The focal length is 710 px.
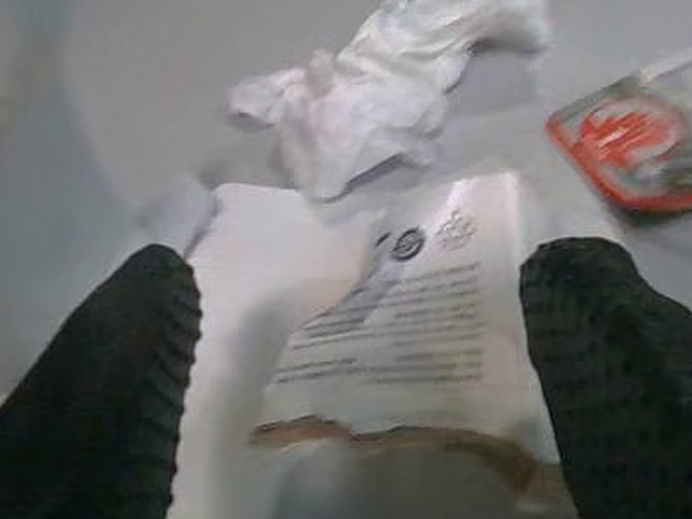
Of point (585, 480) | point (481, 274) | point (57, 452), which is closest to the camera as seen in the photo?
point (57, 452)

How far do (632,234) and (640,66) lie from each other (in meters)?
0.063

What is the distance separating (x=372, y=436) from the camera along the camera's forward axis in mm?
130

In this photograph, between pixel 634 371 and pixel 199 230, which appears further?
pixel 199 230

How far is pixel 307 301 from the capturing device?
19.5cm

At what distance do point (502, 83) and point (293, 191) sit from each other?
75mm

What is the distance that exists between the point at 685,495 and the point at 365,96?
168 millimetres

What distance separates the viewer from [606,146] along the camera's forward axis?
7.69 inches

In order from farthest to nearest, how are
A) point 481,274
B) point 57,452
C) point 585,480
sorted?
point 481,274 → point 585,480 → point 57,452

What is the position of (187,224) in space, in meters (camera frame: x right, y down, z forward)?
(-0.050, -0.011, 0.219)

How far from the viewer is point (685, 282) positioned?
16.4 centimetres

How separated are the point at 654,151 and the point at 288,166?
0.338 feet

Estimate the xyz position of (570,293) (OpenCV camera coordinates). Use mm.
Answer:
(27, 4, 89)

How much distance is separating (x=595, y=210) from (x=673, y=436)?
0.417 feet

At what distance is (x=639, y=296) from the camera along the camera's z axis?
81 mm

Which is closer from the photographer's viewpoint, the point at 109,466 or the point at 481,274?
the point at 109,466

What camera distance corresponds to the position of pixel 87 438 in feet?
0.205

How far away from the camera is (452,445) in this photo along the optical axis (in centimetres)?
12.7

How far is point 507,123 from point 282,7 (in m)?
0.128

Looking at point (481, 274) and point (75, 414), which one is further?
point (481, 274)

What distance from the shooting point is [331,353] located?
0.150 meters

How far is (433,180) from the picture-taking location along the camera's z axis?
0.686 ft

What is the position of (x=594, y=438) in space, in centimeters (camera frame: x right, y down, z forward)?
(2.8, 2.0, 8.2)
